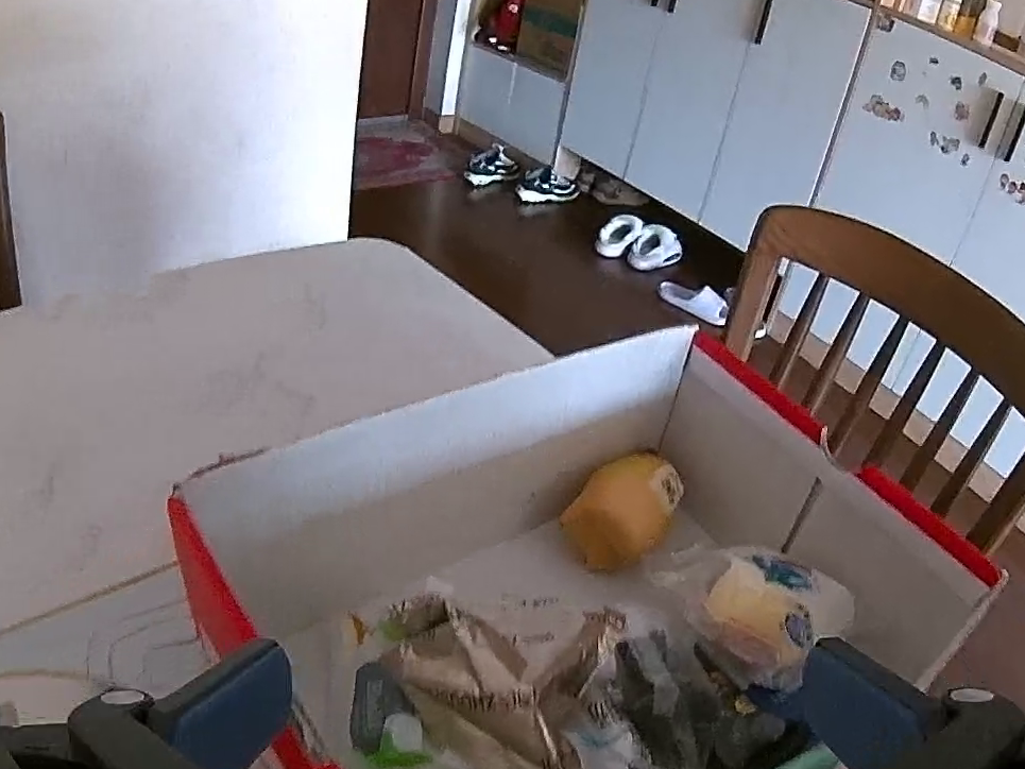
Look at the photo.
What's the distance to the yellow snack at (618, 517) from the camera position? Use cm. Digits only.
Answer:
39.2
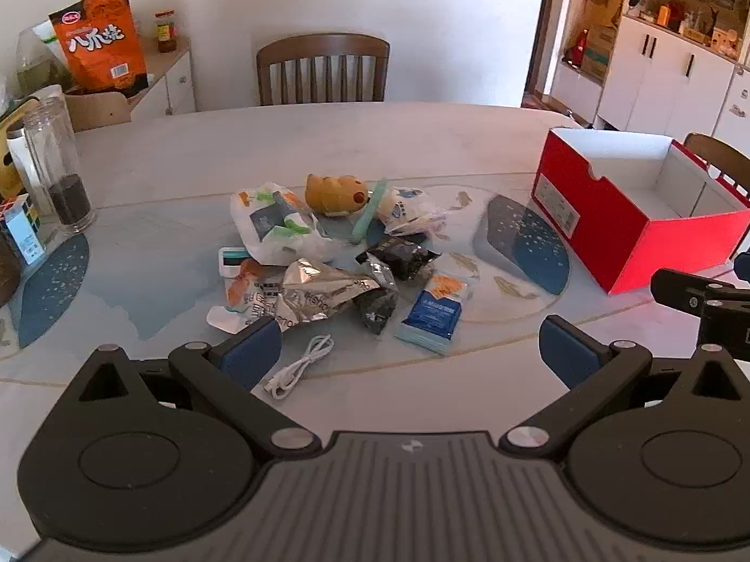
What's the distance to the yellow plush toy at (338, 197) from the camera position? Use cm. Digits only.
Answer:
45.9
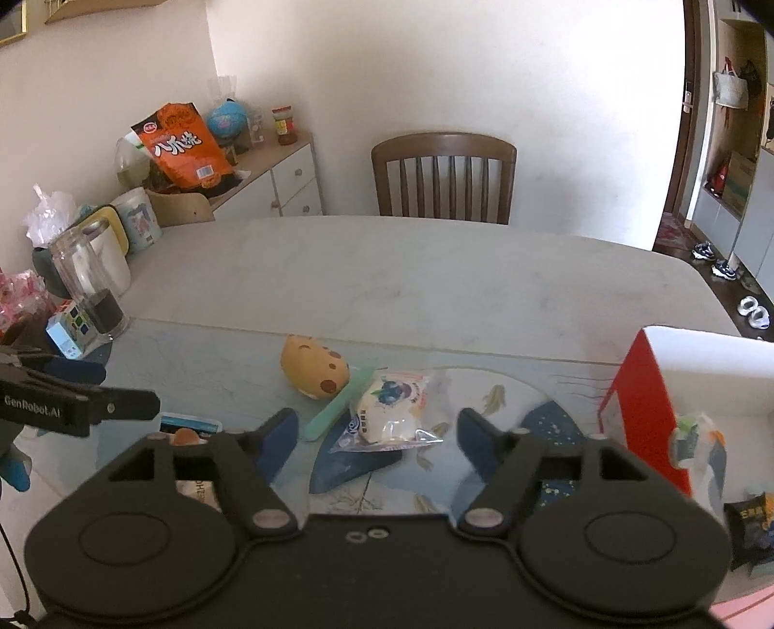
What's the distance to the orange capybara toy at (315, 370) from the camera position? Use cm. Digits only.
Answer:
31.4
